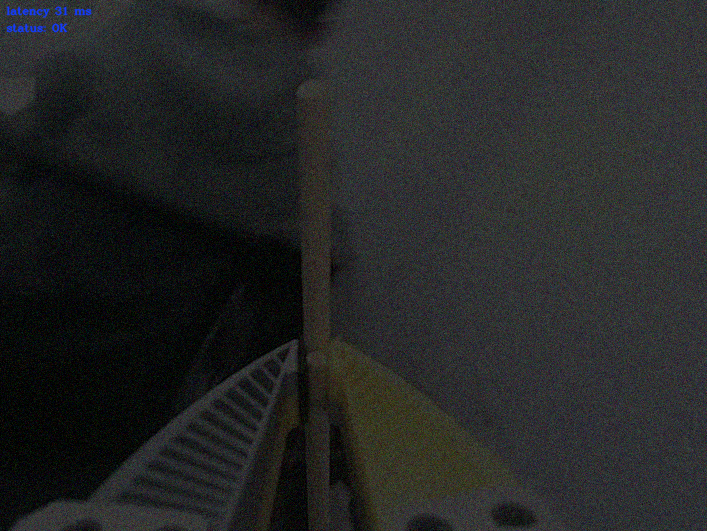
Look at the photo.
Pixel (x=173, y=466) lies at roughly 87 millimetres from the camera.
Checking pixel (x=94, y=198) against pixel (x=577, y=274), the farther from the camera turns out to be pixel (x=577, y=274).
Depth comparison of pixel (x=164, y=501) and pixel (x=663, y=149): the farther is pixel (x=663, y=149).
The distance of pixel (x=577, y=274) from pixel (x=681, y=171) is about 208 millimetres.
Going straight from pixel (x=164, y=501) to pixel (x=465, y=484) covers 47 millimetres.
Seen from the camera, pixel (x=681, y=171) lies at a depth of 743 millimetres.
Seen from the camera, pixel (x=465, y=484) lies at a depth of 86 millimetres.
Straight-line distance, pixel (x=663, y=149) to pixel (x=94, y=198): 782 millimetres.
